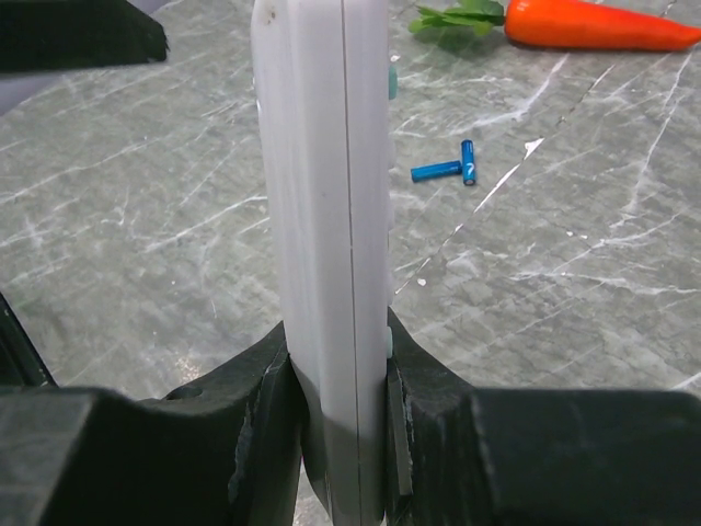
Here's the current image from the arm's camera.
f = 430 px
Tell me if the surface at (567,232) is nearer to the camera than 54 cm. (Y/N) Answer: Y.
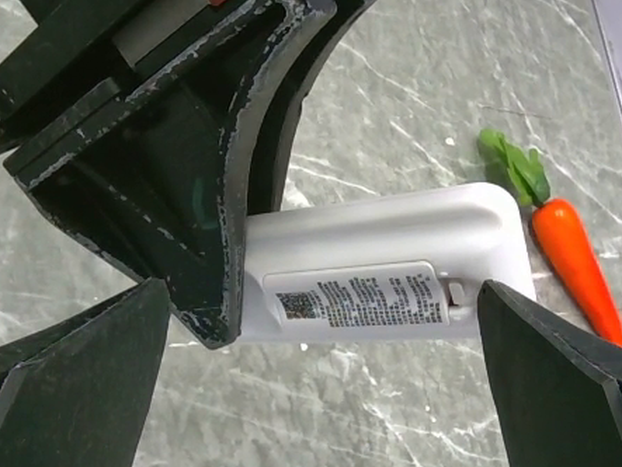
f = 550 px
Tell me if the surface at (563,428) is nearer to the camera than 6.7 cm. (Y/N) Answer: N.
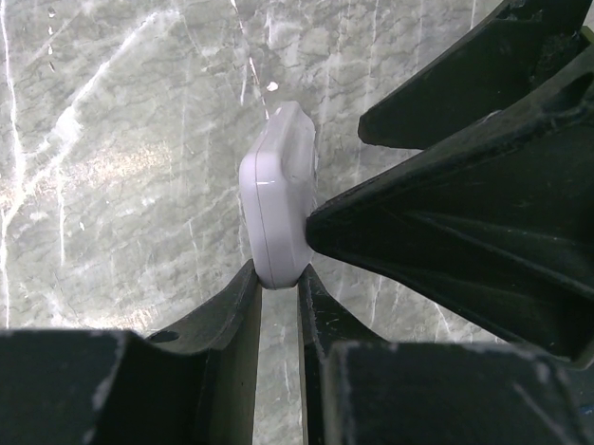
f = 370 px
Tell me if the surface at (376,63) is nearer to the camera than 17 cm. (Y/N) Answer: N.
